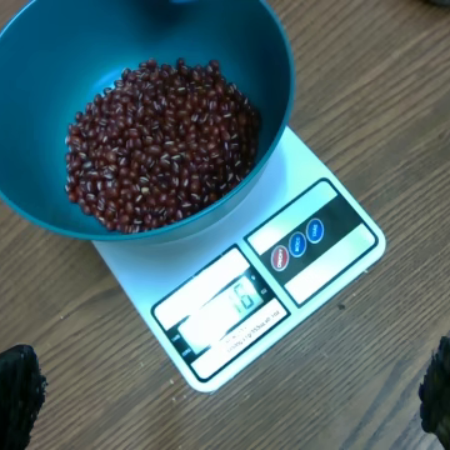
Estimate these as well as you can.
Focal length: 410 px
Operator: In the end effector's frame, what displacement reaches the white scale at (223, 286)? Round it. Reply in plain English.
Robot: Measured from the fingertips in the gripper frame, the white scale at (223, 286) lies 1 cm left, 7 cm down and 14 cm forward.
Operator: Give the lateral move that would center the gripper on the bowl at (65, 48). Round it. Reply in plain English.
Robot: The lateral shift required before the jaws line up with the bowl at (65, 48) is 11 cm left.
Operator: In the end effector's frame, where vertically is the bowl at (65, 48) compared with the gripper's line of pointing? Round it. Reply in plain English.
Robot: In the wrist camera image, the vertical offset of the bowl at (65, 48) from the gripper's pointing line is 6 cm up.
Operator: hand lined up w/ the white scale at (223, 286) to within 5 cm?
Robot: nope
